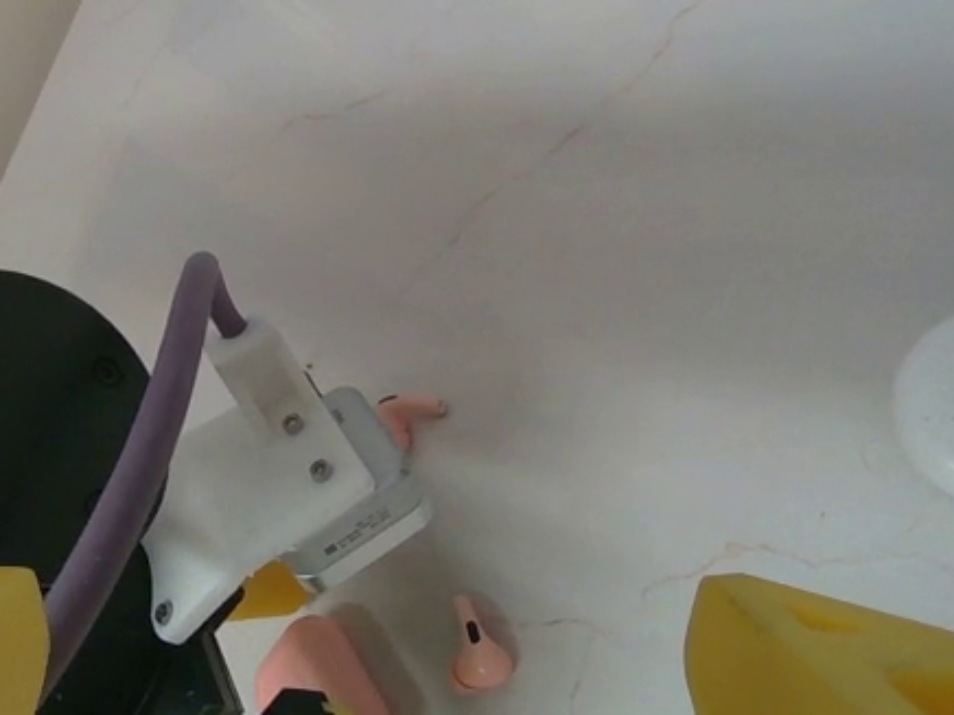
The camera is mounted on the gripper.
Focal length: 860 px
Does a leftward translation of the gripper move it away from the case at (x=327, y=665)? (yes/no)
No
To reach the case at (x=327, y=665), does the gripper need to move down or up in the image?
down
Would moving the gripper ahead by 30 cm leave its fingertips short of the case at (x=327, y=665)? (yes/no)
No
